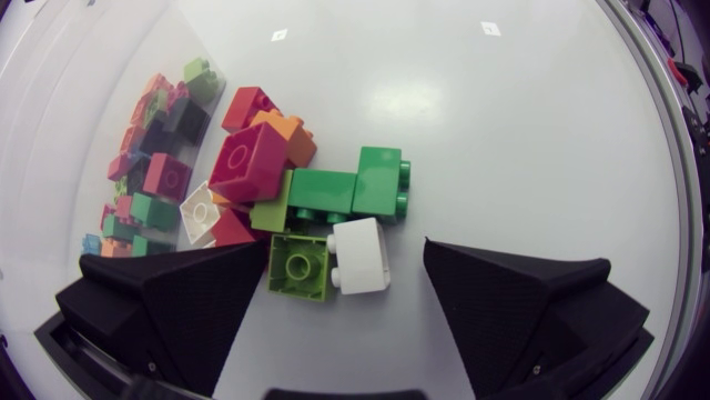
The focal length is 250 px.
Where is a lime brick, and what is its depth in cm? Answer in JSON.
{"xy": [301, 267], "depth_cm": 12.5}
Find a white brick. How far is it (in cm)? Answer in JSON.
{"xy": [361, 256], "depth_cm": 10.3}
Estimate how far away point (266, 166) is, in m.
0.108
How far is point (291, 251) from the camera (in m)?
0.130
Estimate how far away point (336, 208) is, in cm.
11.2
